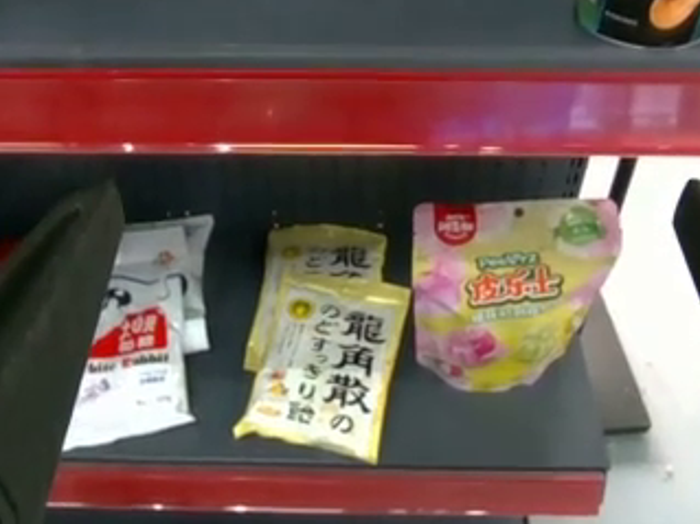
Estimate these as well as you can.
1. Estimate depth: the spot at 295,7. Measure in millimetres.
~366 millimetres
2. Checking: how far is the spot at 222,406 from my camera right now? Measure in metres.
~0.689 metres
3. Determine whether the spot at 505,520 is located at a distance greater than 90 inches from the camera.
no
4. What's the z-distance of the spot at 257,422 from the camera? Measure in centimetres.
~66.0 centimetres
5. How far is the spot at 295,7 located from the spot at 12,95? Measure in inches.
~5.7 inches
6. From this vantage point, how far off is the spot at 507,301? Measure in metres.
~0.627 metres
